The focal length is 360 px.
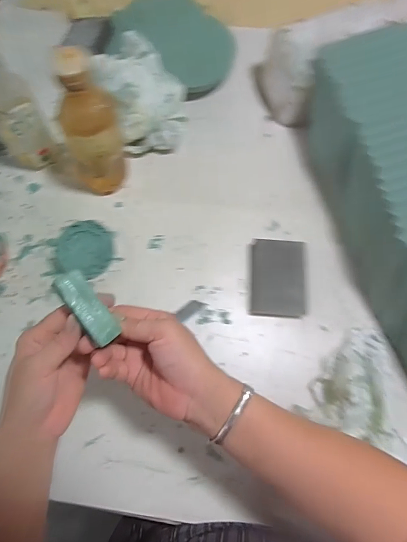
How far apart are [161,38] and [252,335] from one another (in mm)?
534

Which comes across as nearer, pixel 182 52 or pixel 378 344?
pixel 378 344

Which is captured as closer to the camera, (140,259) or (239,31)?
(140,259)

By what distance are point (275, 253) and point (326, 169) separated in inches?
5.57

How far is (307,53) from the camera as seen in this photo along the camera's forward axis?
49.1 cm

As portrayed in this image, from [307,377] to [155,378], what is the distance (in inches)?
9.44

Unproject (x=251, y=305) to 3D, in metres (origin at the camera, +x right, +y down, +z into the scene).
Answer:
(0.063, 0.047, 0.501)

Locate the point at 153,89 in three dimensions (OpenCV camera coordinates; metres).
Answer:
(-0.070, -0.255, 0.507)

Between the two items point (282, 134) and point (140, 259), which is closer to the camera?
point (140, 259)

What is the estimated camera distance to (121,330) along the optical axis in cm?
31.7

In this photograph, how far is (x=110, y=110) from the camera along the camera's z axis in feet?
1.363

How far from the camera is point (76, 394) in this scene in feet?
1.135

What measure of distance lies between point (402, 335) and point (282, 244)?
7.10 inches

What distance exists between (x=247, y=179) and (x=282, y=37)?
0.195m

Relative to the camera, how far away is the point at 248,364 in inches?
19.06

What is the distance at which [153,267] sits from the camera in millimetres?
508

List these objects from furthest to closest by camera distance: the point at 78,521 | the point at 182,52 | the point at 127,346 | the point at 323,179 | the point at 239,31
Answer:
the point at 78,521 > the point at 182,52 > the point at 239,31 > the point at 323,179 > the point at 127,346

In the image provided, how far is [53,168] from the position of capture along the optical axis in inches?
21.41

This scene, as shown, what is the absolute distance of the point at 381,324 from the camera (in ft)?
1.616

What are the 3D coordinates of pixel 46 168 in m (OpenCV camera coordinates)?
(-0.241, -0.157, 0.539)

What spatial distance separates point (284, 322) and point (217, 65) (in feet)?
1.586

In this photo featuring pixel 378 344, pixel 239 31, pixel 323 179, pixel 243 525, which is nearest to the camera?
pixel 243 525

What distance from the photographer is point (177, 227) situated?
0.536 meters
